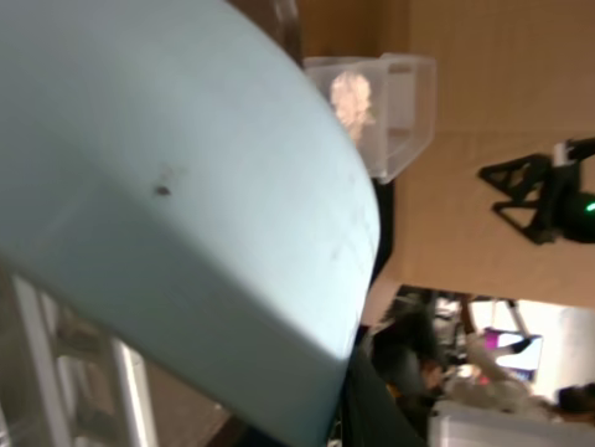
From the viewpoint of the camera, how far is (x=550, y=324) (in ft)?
9.225

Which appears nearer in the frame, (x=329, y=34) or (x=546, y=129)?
(x=329, y=34)

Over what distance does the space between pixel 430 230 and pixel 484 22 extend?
471 mm

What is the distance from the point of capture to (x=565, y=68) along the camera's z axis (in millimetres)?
768

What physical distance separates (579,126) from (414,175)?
351 mm

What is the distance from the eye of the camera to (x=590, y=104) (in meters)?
0.768

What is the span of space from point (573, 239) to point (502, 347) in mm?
2685

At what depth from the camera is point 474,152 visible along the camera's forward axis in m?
0.890

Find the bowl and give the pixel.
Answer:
(143,185)

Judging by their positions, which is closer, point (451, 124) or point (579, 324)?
point (451, 124)

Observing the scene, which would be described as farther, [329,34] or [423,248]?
[423,248]

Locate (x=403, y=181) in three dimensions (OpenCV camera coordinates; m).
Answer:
(0.256, -0.100, 0.960)

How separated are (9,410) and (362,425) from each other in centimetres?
21.2

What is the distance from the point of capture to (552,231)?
0.495 m

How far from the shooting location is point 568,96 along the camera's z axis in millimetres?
780

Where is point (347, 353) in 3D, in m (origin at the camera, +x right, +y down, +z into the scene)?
(0.011, 0.028, 0.087)

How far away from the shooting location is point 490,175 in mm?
514

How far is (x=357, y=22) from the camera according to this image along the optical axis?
0.592m
